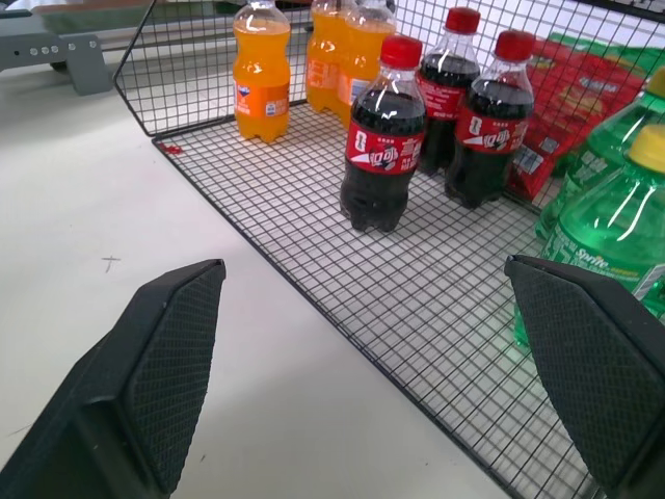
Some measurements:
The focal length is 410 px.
**Camera distance of pixel (604,61)? I need it in centimetres. No need to be exact.**
That's 45 cm.

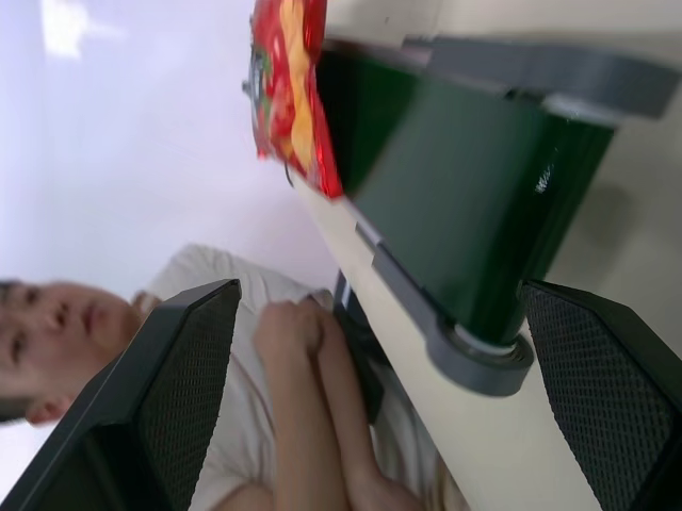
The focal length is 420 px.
**Camera distance of pixel (626,410)? I need it in centimetres. No need to be exact.**
That's 7 cm.

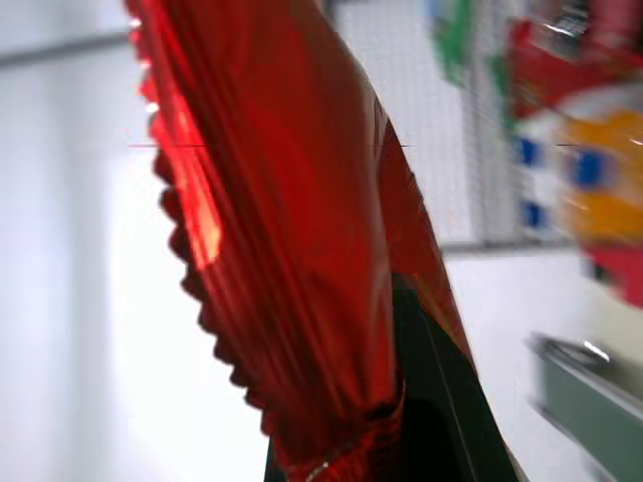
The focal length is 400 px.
**Camera distance of pixel (409,341)? I need it in centimetres. No need to be exact.**
That's 7 cm.

